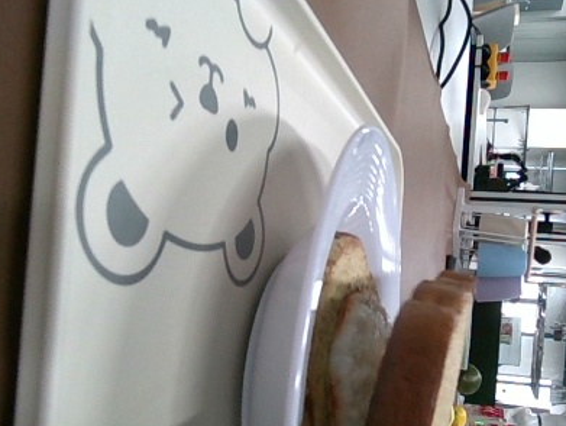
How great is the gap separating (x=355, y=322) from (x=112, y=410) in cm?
8.0

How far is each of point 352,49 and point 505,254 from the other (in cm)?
95.9

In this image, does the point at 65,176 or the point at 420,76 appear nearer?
the point at 65,176

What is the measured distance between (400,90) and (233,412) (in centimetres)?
37.1

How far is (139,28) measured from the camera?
151 mm

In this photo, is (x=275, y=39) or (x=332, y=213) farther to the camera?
(x=275, y=39)

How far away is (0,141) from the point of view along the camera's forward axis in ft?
0.38

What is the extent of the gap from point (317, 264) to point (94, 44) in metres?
0.08

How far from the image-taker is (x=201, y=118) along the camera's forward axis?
180mm

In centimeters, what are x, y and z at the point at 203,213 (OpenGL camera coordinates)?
(-2.4, -0.1, -18.2)

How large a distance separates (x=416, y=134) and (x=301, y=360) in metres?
0.51

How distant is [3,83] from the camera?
0.381 ft

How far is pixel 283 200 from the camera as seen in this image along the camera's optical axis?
24.6 cm

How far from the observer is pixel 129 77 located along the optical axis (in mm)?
148

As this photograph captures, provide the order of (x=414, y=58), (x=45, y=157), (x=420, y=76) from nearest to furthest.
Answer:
(x=45, y=157) → (x=414, y=58) → (x=420, y=76)

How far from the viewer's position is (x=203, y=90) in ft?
0.59

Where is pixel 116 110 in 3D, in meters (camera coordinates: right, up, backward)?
(-0.039, 0.024, -0.143)

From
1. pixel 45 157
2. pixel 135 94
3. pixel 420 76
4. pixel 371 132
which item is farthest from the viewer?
pixel 420 76

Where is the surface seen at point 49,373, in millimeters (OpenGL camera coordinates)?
(-48, -33, -119)

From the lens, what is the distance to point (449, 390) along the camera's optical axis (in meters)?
0.17

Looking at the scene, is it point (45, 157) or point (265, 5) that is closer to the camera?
point (45, 157)

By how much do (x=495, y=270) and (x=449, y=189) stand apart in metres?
0.28

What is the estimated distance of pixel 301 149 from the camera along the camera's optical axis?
266 millimetres
